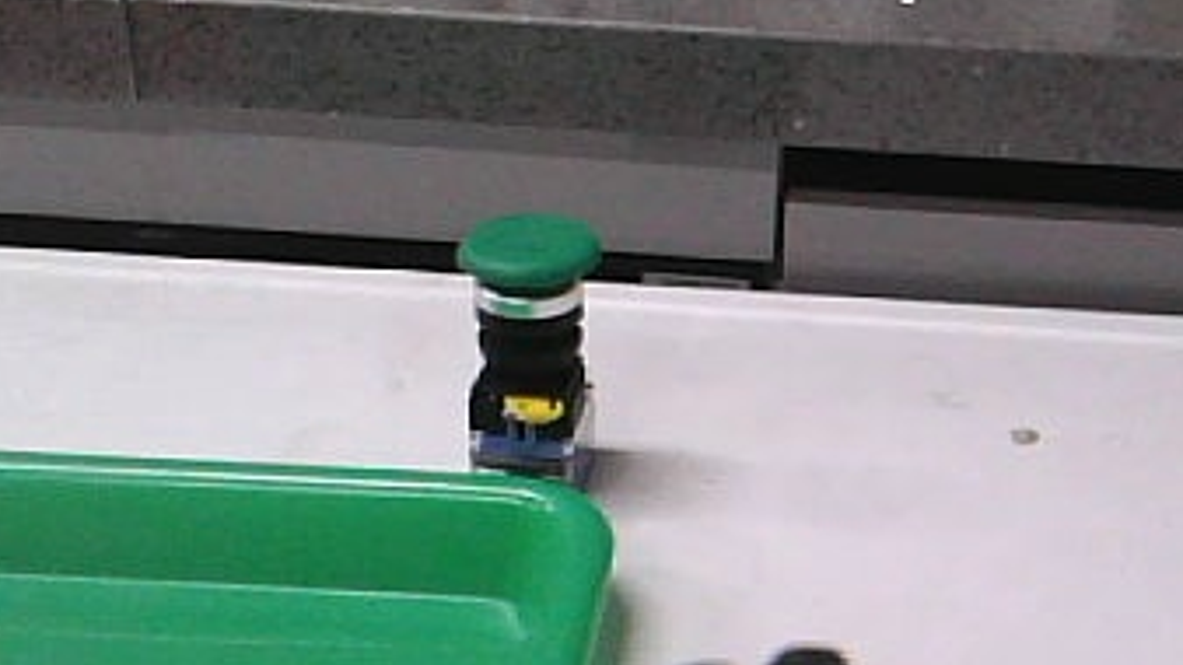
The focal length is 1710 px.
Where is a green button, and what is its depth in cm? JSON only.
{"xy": [519, 253], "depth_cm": 45.9}
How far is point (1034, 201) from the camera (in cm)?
61.2
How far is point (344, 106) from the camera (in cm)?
60.1
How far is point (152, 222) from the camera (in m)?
0.636
